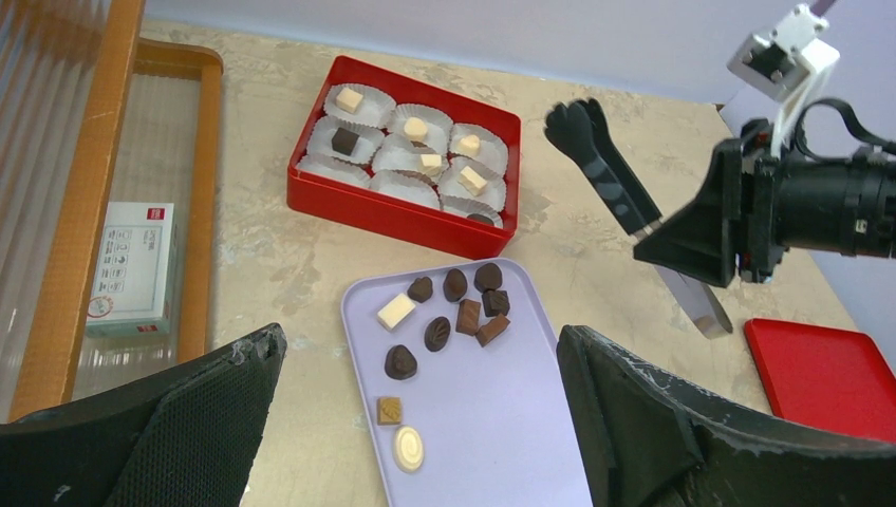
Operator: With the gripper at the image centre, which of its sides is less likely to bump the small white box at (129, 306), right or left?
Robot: right
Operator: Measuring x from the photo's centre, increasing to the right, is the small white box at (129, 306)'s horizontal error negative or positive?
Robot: negative
